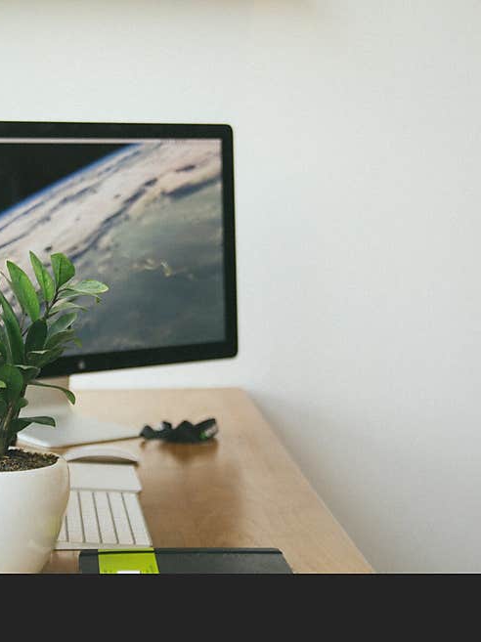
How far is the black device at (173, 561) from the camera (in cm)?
93.3
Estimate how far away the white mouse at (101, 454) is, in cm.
138.8
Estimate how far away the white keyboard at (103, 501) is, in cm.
114.2
